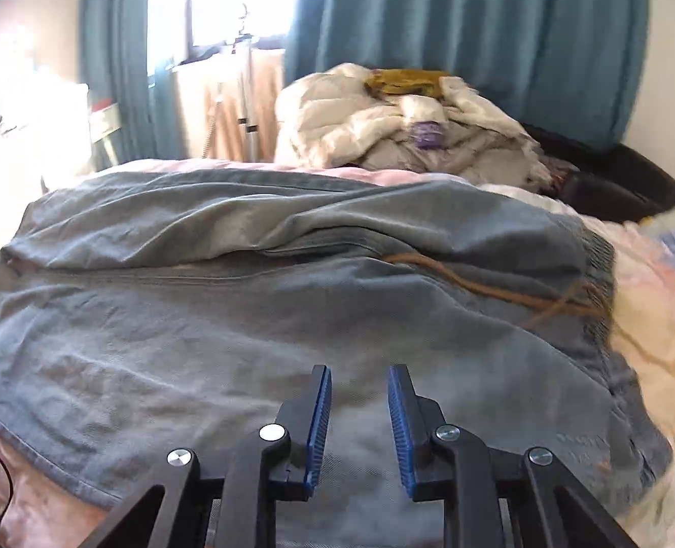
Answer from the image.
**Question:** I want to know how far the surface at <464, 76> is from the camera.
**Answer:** It's roughly 1078 mm from the lens.

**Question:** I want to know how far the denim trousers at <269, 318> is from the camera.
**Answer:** It's roughly 254 mm from the lens.

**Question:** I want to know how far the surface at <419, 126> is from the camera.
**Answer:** It's roughly 804 mm from the lens.

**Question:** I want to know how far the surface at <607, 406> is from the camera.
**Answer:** It's roughly 168 mm from the lens.

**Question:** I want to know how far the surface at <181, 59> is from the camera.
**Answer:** It's roughly 1223 mm from the lens.

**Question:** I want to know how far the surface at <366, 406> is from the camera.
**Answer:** It's roughly 220 mm from the lens.

